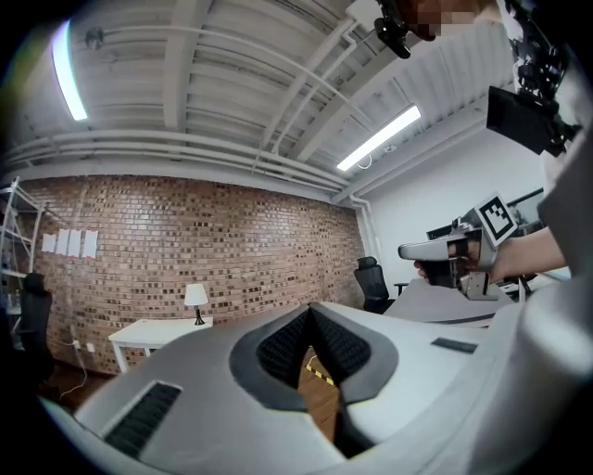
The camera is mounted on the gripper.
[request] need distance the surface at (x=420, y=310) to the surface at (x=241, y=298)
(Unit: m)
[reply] 1.57m
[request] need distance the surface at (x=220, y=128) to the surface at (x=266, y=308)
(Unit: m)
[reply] 2.21m
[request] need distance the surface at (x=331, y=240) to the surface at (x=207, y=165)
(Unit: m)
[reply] 2.16m
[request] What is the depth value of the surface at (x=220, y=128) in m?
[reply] 1.28m
